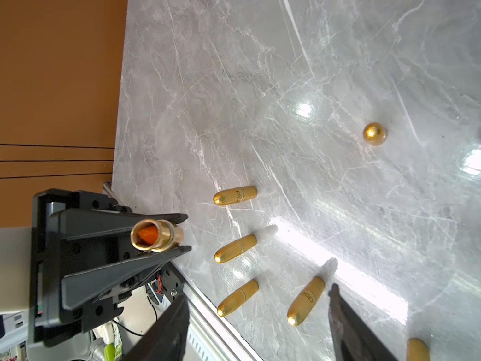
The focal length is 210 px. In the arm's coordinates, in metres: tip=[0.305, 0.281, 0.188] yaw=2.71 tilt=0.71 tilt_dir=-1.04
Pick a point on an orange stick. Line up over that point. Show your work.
Orange stick: pixel (149, 235)
Where the gripper would land: (350, 223)
Error right in the image ≈ -0.071 m
Error up in the image ≈ 0.020 m (measured in the arm's xy plane; from this camera angle, the point appears below the landing spot)
Image right, in the arm's axes = (cos(yaw), sin(yaw)) = (cos(2.71), sin(2.71)) = (-0.908, 0.418)
Image up, in the arm's axes = (-sin(yaw), cos(yaw)) = (-0.418, -0.908)
Move = error right × image right + error up × image up = -0.071 × (-0.908, 0.418) + 0.020 × (-0.418, -0.908) = (0.056, -0.048) m
Goal = tip + move = (0.305, 0.281) + (0.056, -0.048) = (0.361, 0.233) m
Length of the move = √(0.056² + (-0.048)²) = 0.074 m
Lined up before moving (within 0.02 m)? 0.074 ≥ 0.02, so no
